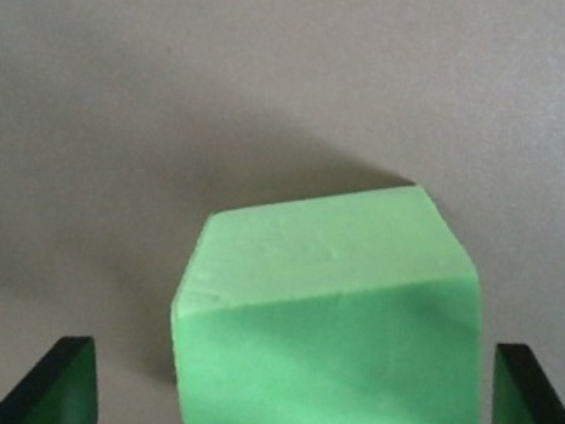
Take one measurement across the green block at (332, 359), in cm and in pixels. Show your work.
Real span ≈ 5.5 cm
Edges: (177, 362), (478, 358)
Span in pixels = √((478 - 177)² + (362 - 358)²) = 301 px
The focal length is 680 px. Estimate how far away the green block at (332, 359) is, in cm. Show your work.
Depth = focal length · real span / span in pixels = 680 · 5.5 / 301 = 12.4 cm
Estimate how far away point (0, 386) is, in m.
0.186
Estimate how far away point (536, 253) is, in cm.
18.9
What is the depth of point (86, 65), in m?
0.172
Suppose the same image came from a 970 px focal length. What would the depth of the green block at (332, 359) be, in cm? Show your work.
Depth = focal length · real span / span in pixels = 970 · 5.5 / 301 = 17.7 cm
